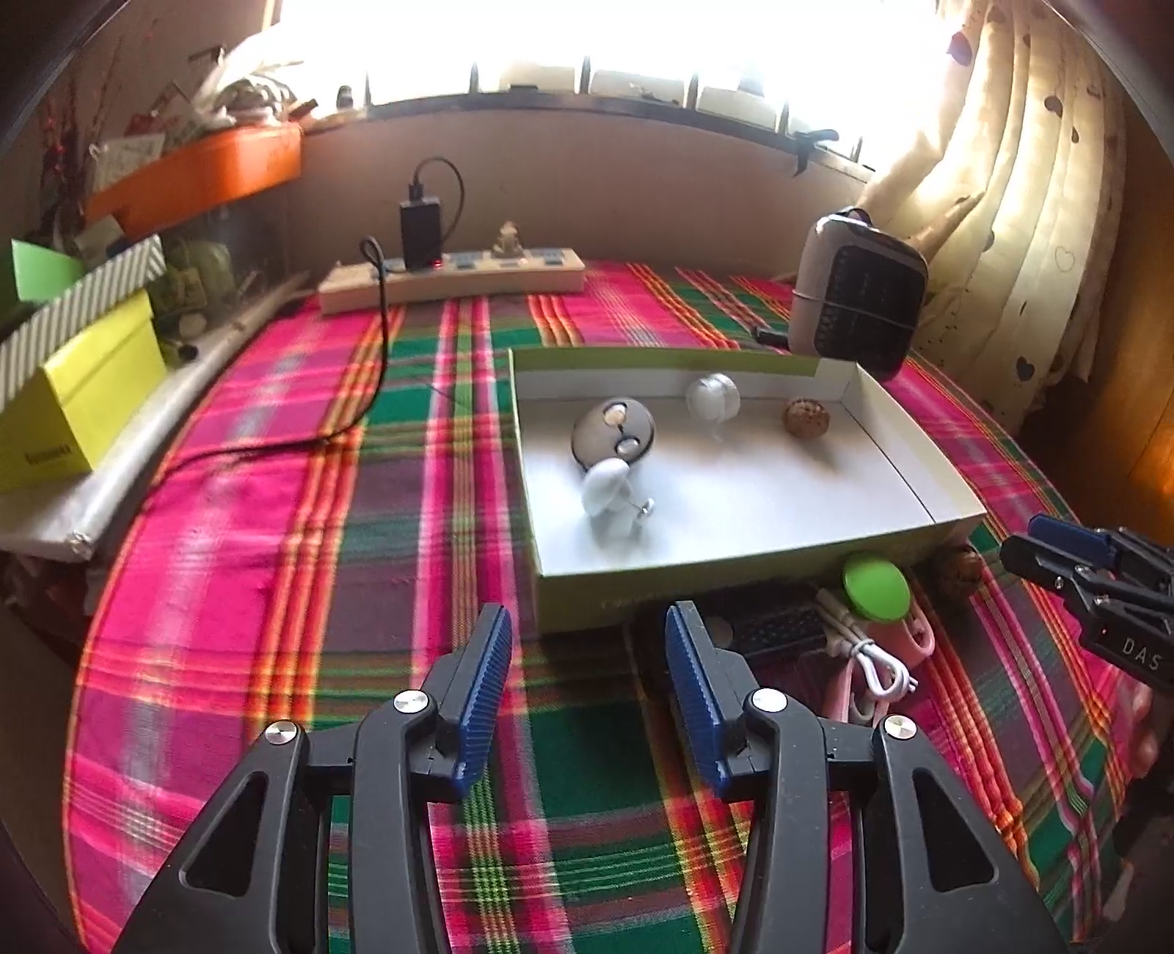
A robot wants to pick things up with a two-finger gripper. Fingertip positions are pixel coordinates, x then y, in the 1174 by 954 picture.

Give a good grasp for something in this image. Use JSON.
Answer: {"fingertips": [[561, 473], [632, 557]]}

